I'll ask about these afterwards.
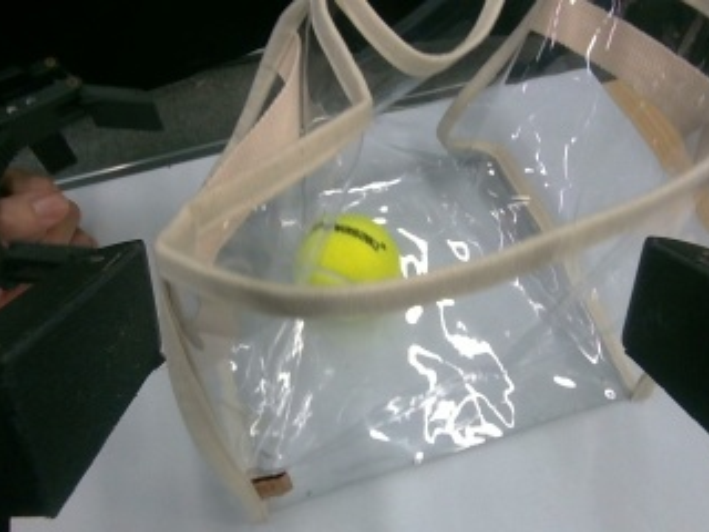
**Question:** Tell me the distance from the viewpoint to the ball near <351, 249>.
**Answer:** ~283 mm

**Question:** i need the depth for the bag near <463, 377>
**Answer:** ~310 mm

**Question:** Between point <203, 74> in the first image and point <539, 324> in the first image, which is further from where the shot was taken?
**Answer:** point <203, 74> in the first image

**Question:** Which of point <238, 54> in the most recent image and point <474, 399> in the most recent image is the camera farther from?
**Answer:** point <238, 54> in the most recent image

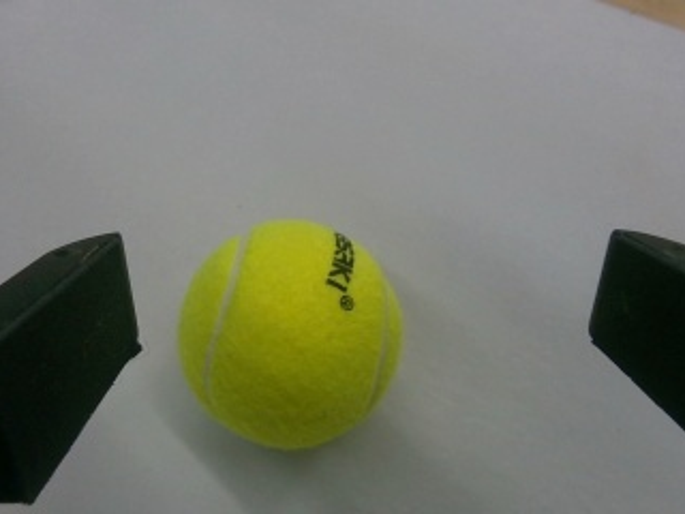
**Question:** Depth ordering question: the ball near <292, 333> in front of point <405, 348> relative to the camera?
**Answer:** yes

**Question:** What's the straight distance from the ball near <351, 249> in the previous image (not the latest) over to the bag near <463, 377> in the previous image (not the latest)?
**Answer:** ~113 mm

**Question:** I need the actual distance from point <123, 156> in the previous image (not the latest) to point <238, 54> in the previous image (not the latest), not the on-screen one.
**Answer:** ~383 mm

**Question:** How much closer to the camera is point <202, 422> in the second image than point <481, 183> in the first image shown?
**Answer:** 220 mm

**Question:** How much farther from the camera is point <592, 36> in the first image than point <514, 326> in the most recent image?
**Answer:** 93 mm

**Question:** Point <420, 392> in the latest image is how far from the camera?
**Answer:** ~167 mm

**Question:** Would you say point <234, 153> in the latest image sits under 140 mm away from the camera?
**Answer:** no

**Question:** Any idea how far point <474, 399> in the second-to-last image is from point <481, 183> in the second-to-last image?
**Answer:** ~169 mm

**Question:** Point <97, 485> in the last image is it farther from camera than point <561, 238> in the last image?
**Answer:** no

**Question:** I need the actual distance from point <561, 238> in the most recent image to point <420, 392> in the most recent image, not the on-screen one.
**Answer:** ~99 mm

